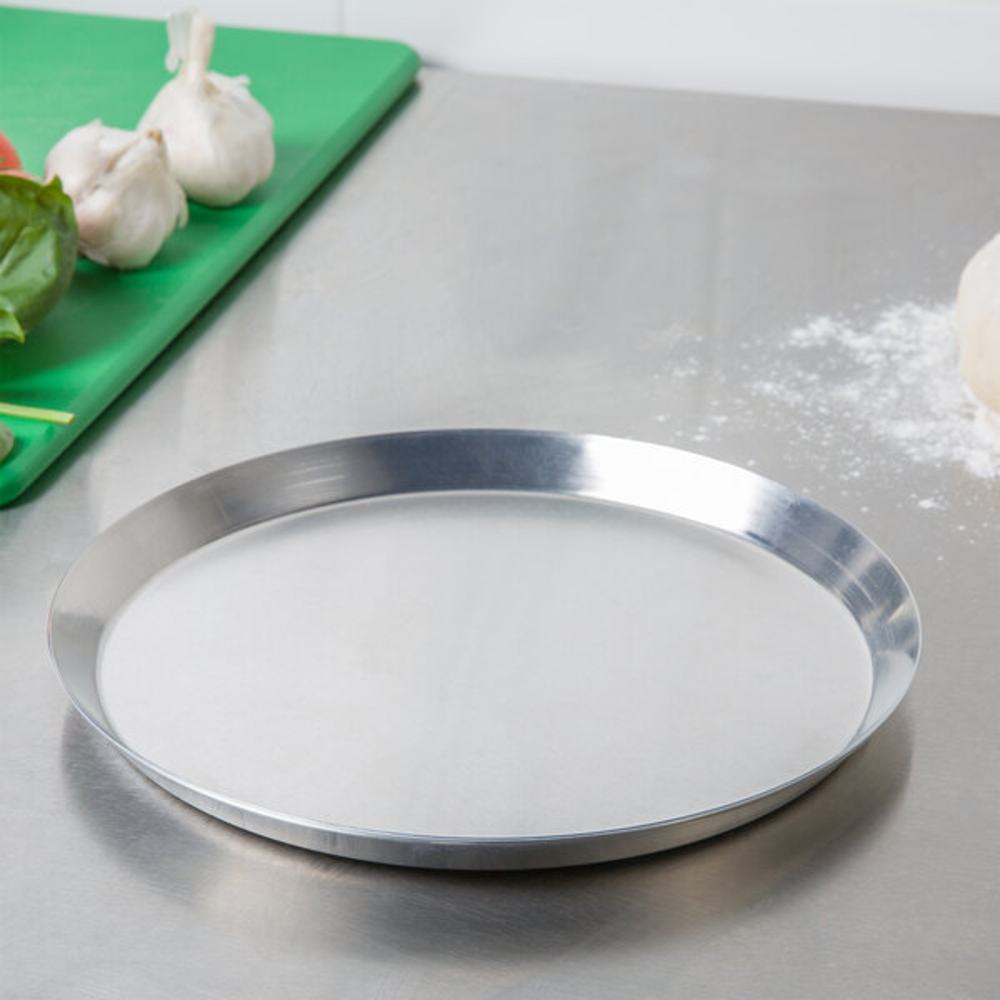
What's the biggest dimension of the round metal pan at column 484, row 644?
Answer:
278 millimetres.
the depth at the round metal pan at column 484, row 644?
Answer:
753 millimetres.
